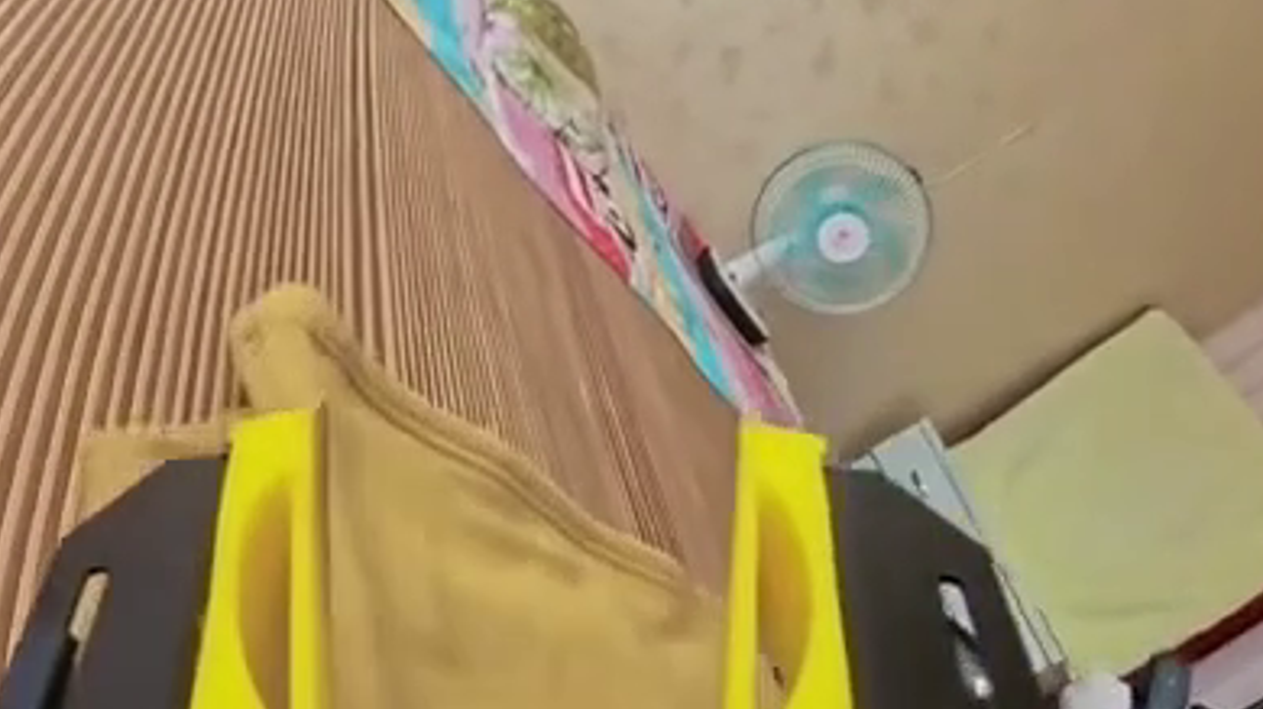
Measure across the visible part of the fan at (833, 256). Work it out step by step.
Actual span ~ 38.2 cm
Opposite edges: (764, 188), (879, 302)
Span in the image = sqrt((879 - 764)**2 + (302 - 188)**2) = 162 px
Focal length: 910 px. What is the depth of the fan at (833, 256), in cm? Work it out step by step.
Depth = focal length * actual span / span in the image = 910 * 38.2 / 162 = 214.6 cm
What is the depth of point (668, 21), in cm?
193.0
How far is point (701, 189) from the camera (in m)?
2.270
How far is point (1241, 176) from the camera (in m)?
2.545
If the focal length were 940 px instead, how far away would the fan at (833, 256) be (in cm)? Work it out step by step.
Depth = focal length * actual span / span in the image = 940 * 38.2 / 162 = 221.7 cm
